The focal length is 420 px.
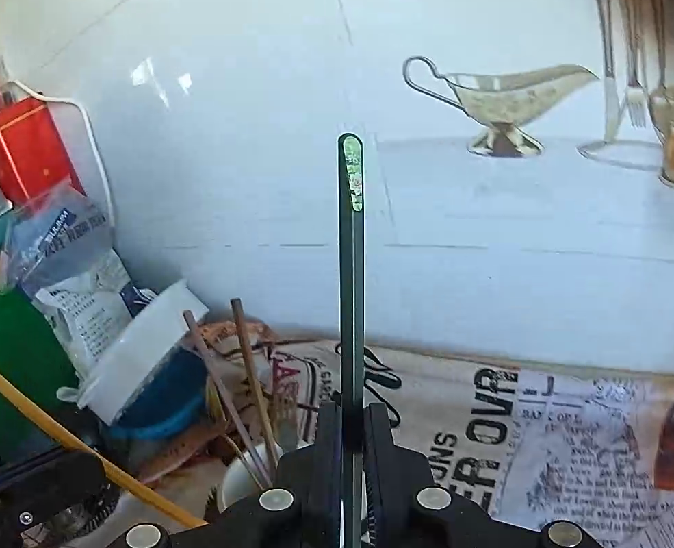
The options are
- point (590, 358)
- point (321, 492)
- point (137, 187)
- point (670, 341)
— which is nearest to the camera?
point (321, 492)

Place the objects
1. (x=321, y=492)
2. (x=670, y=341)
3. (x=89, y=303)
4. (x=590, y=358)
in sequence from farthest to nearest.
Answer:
1. (x=89, y=303)
2. (x=590, y=358)
3. (x=670, y=341)
4. (x=321, y=492)

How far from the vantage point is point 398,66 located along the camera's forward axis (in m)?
0.27

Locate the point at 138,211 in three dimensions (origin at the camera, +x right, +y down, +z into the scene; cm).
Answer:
(-24.8, -8.2, 48.5)

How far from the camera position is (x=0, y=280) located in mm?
339

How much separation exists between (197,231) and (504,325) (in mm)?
342

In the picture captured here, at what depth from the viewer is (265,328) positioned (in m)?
0.49

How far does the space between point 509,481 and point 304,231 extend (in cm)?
30.2

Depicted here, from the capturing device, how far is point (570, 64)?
0.22 metres

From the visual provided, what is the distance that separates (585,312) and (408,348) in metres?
0.19

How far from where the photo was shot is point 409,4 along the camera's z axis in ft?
0.79

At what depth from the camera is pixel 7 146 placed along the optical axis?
39.1cm

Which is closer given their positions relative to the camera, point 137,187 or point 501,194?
point 501,194

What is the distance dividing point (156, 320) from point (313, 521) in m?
0.36

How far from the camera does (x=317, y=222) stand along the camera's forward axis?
389mm

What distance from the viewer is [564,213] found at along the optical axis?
0.930 feet

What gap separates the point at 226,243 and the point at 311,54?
0.769ft

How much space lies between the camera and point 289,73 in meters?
0.31

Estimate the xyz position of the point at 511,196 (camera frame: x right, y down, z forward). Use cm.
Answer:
(13.0, -6.0, 29.6)

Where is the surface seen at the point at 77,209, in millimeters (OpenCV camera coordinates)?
(-312, -84, 438)

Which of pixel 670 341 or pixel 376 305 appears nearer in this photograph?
pixel 670 341

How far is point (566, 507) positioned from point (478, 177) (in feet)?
0.94

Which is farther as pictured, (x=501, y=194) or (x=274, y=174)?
(x=274, y=174)
